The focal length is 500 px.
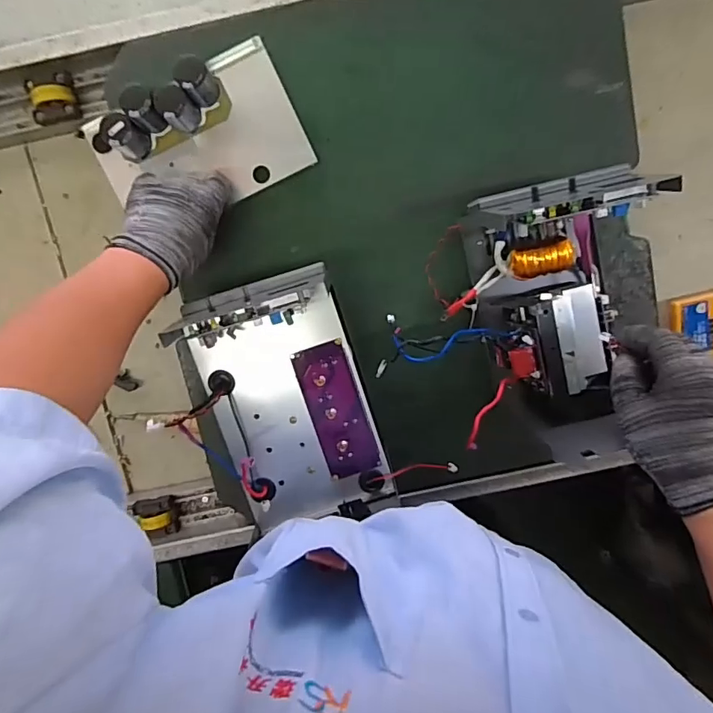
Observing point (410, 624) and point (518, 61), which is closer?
point (410, 624)

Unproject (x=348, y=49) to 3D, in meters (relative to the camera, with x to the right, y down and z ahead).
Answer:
(-0.009, -0.361, 0.589)

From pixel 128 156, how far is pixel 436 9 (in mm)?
393

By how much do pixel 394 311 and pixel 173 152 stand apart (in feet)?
1.046

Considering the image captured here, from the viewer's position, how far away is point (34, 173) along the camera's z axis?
665mm

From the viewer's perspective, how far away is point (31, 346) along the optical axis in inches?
13.80

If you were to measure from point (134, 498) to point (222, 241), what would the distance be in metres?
0.397

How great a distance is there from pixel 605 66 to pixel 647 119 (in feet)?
0.494

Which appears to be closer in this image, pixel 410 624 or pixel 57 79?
pixel 410 624

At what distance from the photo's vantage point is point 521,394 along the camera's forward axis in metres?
0.595

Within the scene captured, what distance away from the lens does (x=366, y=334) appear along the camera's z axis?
2.010 feet

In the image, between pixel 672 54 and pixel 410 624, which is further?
pixel 672 54

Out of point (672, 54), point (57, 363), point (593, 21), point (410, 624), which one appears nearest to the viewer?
point (410, 624)

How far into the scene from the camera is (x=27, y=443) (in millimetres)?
279

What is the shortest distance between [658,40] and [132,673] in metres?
0.844

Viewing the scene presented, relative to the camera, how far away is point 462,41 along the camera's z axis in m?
0.590

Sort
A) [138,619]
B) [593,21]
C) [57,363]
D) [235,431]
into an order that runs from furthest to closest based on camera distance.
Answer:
[593,21]
[235,431]
[57,363]
[138,619]

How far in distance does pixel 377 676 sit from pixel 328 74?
604mm

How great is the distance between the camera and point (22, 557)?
0.226m

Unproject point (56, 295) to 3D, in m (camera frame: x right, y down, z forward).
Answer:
(-0.226, -0.046, 0.377)

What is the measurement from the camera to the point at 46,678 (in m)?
0.192

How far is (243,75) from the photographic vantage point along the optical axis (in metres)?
0.562

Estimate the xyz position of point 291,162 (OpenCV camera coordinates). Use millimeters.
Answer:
(-74, -221, 569)
